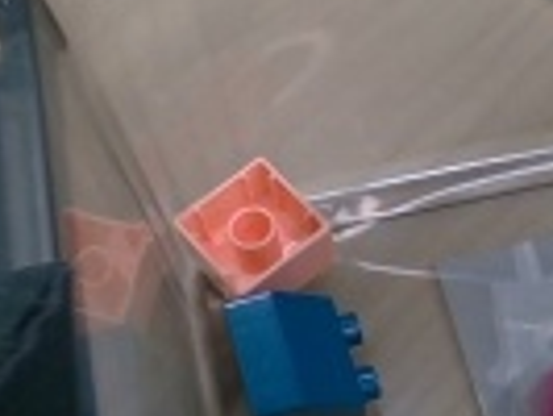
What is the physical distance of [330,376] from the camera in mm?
232

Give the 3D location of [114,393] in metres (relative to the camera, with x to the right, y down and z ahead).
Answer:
(-0.025, 0.029, 0.138)

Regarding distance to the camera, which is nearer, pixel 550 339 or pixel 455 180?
pixel 550 339

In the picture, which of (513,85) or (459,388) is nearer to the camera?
(459,388)

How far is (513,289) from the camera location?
261 mm

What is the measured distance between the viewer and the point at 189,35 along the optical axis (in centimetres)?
22.8

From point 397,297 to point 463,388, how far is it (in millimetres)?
33

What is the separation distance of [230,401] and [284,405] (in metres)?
0.036

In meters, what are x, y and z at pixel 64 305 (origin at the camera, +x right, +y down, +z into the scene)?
(-0.022, 0.010, 0.093)

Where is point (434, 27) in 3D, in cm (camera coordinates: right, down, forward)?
(5.3, -6.0, 31.1)

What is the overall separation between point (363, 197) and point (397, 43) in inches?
2.39

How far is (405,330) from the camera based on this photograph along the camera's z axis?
25.7 cm

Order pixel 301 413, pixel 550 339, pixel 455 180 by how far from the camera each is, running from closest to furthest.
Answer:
pixel 301 413
pixel 550 339
pixel 455 180

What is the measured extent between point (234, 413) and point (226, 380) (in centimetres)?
1.0

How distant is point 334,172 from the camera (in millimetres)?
284

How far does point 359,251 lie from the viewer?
0.887 feet

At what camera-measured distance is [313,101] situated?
0.974 feet

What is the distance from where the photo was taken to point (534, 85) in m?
0.298

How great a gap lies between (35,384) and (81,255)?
2.67 inches

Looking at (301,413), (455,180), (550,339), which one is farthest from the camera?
(455,180)

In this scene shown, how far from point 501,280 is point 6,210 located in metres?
0.163

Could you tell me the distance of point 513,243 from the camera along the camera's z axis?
0.268 meters
